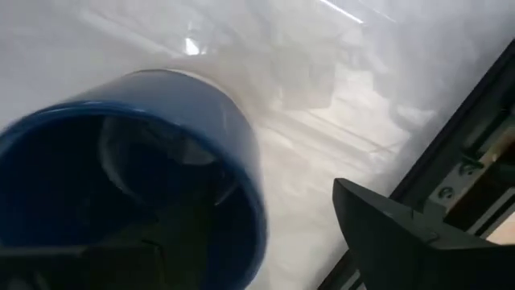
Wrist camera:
**How far away from the fingertips is the dark blue mug at (138, 177)? A rough figure will do. Reply in plain English.**
The gap is 11 cm.

